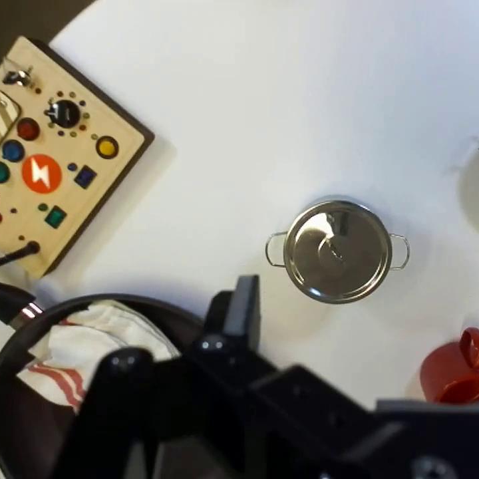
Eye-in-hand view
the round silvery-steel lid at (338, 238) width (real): 98 mm.
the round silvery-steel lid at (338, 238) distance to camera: 444 mm.
